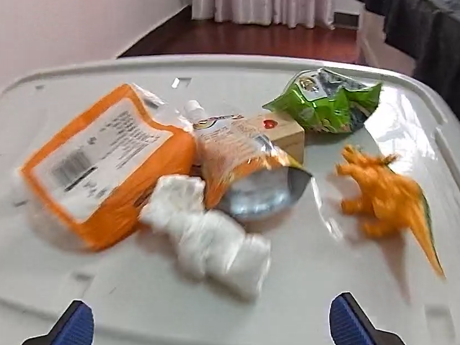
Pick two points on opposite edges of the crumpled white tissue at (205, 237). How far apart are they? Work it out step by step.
Actual span ≈ 8.6 cm
Opposite edges: (153, 190), (261, 288)
Span in the image = √((261 - 153)² + (288 - 190)²) = 146 px
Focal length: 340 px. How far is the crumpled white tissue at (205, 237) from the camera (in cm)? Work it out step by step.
Depth = focal length · actual span / span in the image = 340 · 8.6 / 146 = 20.0 cm
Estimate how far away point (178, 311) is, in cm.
18.6
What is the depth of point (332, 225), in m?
0.224
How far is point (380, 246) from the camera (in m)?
0.207
